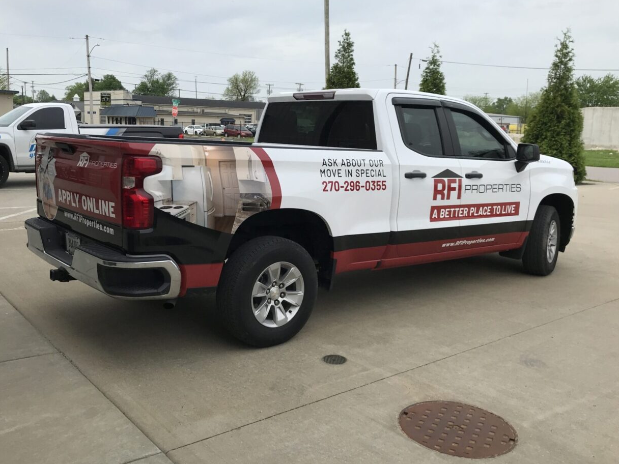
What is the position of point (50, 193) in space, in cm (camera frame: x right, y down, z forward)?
(-204, -31, 480)

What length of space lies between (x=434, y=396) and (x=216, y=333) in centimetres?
182

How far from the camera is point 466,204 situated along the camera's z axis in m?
5.69

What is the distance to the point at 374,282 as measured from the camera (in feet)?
21.5

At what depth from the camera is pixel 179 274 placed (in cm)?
389

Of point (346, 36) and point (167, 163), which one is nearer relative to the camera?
point (167, 163)

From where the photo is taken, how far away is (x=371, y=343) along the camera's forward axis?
4718 mm

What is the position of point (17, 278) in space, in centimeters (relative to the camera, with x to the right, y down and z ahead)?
(-298, 47, 622)

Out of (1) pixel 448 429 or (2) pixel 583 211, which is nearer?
(1) pixel 448 429

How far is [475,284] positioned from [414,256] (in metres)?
1.43

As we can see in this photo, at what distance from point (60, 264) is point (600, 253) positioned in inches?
276

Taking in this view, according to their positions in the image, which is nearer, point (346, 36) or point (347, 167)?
point (347, 167)

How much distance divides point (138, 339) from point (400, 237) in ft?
7.44

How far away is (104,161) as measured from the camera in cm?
390

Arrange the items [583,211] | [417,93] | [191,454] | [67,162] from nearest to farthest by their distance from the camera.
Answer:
[191,454] → [67,162] → [417,93] → [583,211]

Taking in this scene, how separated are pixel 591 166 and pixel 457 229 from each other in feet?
77.8

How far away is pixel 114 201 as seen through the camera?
3.81 meters

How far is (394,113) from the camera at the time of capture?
5.19m

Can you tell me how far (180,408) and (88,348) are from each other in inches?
48.4

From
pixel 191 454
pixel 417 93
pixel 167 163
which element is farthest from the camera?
pixel 417 93

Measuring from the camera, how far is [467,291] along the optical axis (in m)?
6.25

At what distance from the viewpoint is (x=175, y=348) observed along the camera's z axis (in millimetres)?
4485

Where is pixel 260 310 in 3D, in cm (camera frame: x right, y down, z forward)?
(-35, 56, 438)
